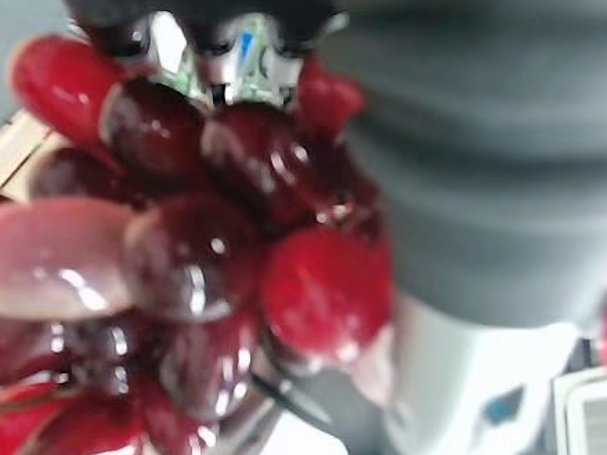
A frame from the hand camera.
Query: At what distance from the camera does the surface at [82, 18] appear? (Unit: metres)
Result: The depth is 0.083 metres.
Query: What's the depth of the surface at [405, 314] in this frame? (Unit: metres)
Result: 0.075 metres or so.
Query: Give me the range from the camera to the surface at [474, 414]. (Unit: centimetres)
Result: Looks like 8.5 centimetres.
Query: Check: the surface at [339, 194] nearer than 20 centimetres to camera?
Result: Yep.
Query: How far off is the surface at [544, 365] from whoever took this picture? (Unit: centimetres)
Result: Approximately 7.6 centimetres.
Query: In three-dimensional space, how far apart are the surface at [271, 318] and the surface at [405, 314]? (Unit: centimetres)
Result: I get 3.3 centimetres.
